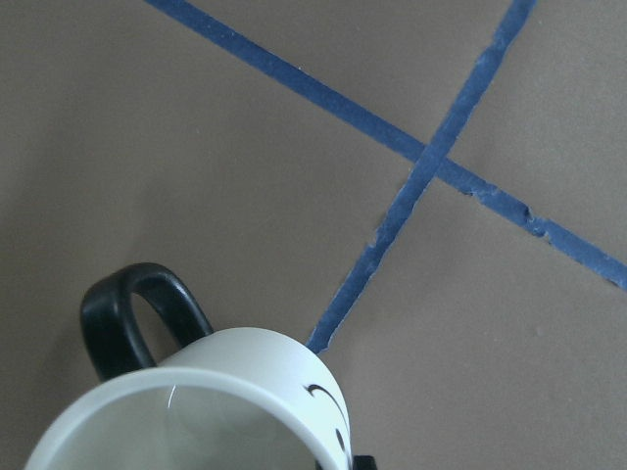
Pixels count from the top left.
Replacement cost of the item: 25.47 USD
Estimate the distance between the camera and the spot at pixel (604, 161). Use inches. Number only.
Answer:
7.9
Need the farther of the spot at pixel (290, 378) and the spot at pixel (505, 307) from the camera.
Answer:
spot at pixel (505, 307)
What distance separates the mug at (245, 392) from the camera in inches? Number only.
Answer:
4.7
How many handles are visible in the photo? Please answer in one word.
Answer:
One
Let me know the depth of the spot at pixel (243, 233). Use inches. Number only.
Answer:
8.1
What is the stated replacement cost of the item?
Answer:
The stated replacement cost of the item is 25.47 USD.
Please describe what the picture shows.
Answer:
The picture shows a white mug with a black handle in the lower left, above a greyish-brown surface marked with two crossing blue lines.
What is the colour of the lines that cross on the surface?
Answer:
Dark blue
